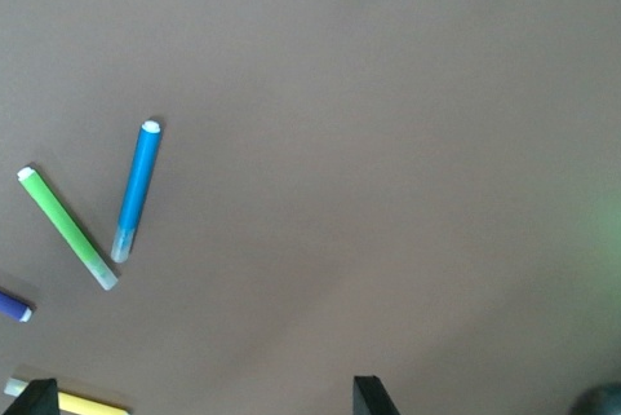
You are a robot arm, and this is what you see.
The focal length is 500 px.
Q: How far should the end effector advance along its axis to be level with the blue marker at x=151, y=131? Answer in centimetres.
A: 25.2 centimetres
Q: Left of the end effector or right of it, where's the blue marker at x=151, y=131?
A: Left
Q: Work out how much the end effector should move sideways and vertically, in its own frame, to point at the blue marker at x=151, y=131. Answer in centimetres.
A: Left 5.7 centimetres, up 9.0 centimetres
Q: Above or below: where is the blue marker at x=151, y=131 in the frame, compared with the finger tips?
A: Above
